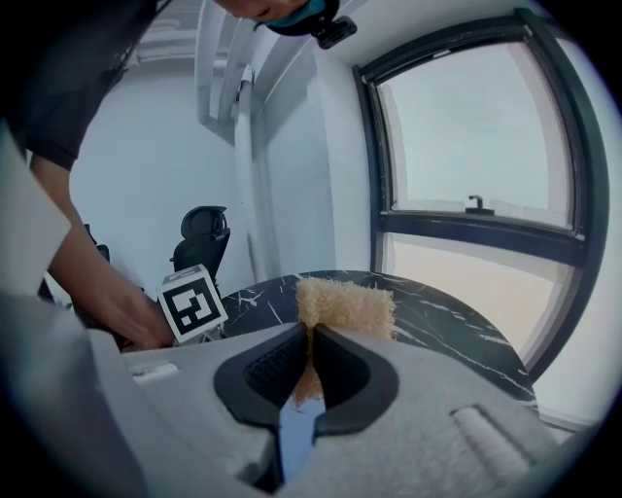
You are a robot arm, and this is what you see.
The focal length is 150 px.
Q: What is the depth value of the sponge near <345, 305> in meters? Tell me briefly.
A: About 0.102 m from the camera.
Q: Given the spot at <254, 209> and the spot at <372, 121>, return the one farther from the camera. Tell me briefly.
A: The spot at <254, 209> is more distant.
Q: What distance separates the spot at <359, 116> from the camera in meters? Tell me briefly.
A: 0.559 m, roughly.
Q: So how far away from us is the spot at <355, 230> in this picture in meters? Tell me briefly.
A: Around 0.649 m.
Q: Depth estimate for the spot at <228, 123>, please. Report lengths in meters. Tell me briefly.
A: Roughly 1.006 m from the viewpoint.
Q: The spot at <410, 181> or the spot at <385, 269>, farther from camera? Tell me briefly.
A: The spot at <385, 269> sits farther back.
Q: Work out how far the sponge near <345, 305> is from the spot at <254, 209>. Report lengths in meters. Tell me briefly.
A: Roughly 1.012 m.
